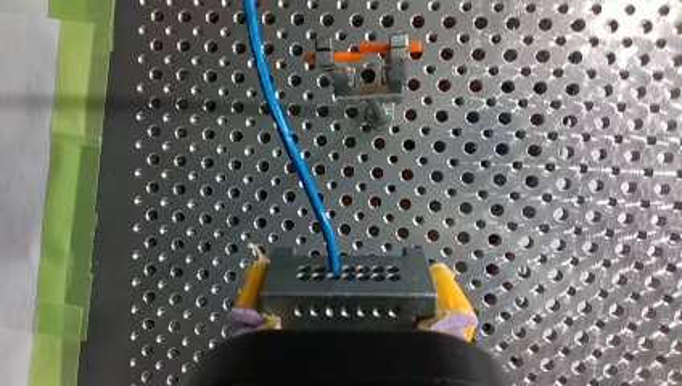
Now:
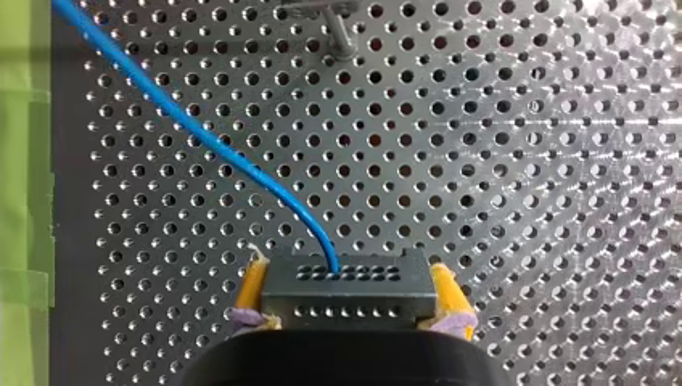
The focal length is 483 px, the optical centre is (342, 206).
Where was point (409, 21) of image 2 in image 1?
[444, 96]
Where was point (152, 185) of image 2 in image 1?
[189, 232]
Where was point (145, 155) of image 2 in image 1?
[186, 203]
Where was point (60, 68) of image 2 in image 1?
[112, 116]
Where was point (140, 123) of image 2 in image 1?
[184, 172]
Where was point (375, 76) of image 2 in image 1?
[409, 144]
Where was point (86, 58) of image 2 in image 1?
[138, 109]
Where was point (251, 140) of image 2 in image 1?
[287, 196]
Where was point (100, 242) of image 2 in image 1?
[135, 281]
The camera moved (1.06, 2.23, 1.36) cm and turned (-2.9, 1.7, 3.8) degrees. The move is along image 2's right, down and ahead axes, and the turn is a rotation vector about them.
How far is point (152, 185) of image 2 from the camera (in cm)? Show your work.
In image 1: (189, 232)
Lens distortion: small
Without the rotation = (189, 232) rotated by (2.9, -1.7, -3.8) degrees = (175, 218)
Disparity in y = 218 − 185 = 33 px
Pixels from centre = 218 − 206 = 12 px
Depth = (focal length × move down − pixels from centre × move ahead) ÷ disparity = (483 × 2.23 − 12 × 1.36) ÷ 33 = (1077.09 − 16.32) ÷ 33 = 1060.77 ÷ 33 = 32.1 cm
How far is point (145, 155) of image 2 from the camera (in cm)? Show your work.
In image 1: (186, 203)
Lens distortion: small
Without the rotation = (186, 203) rotated by (2.9, -1.7, -3.8) degrees = (169, 189)
Disparity in y = 189 − 155 = 34 px
Pixels from centre = 189 − 206 = -17 px
Depth = (focal length × move down − pixels from centre × move ahead) ÷ disparity = (483 × 2.23 − (-17) × 1.36) ÷ 34 = (1077.09 − (-23.12)) ÷ 34 = 1100.21 ÷ 34 = 32.4 cm
